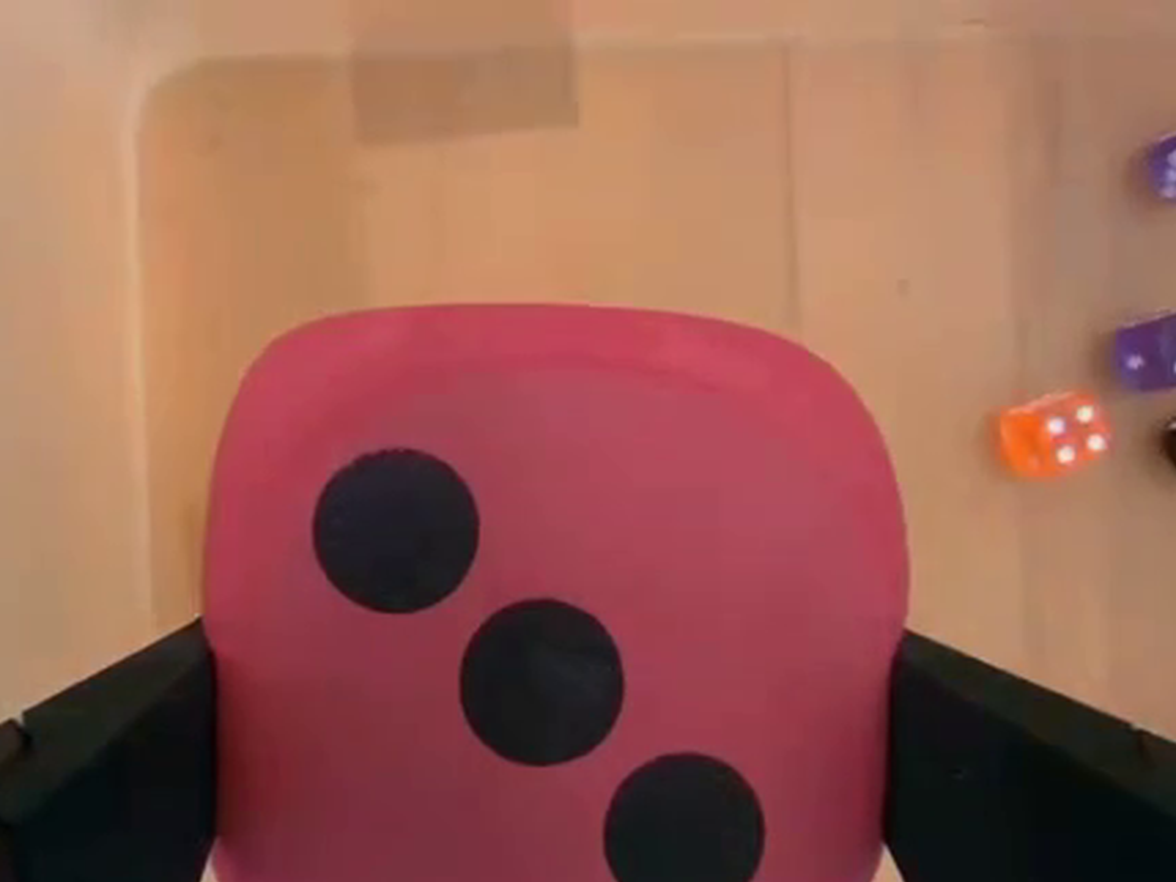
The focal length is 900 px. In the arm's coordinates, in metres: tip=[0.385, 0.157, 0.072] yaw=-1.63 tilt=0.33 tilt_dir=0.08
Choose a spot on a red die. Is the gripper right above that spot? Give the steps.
Red die: at (555, 631)
Where the gripper would land: (546, 650)
Offset right in the image ≈ 0.000 m
Offset up in the image ≈ 0.005 m
Image right, in the arm's axes = (cos(yaw), sin(yaw)) = (cos(-1.63), sin(-1.63)) = (-0.059, -0.998)
Image up, in the arm's axes = (-sin(yaw), cos(yaw)) = (0.998, -0.059)
Move = offset right × image right + offset up × image up = 0.000 × (-0.059, -0.998) + 0.005 × (0.998, -0.059) = (0.005, 0.000) m
Goal = tip + move = (0.385, 0.157) + (0.005, 0.000) = (0.390, 0.157) m
Length of the move = √(0.005² + 0.000²) = 0.005 m
Lined up (within 0.02 m)? 0.005 < 0.02, so yes
